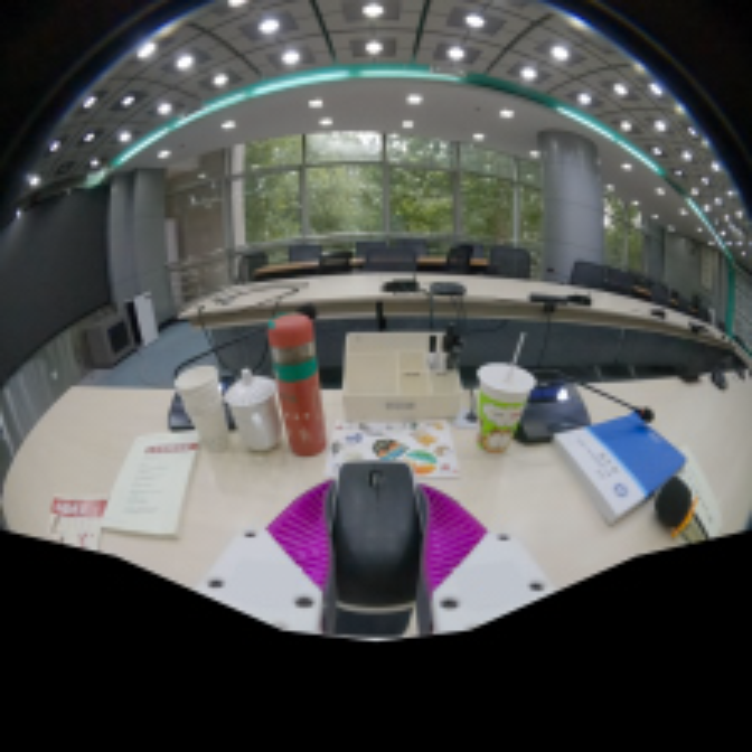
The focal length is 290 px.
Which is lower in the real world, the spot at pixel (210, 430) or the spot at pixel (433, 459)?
the spot at pixel (433, 459)
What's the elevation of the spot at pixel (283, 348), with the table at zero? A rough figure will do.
19 centimeters
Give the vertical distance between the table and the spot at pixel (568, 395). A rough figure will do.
5 centimeters
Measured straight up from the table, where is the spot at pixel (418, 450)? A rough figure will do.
0 centimeters
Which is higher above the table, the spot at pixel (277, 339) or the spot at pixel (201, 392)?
the spot at pixel (277, 339)
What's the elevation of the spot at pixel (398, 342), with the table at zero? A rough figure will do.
11 centimeters
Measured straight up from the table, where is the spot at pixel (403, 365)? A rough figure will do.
8 centimeters
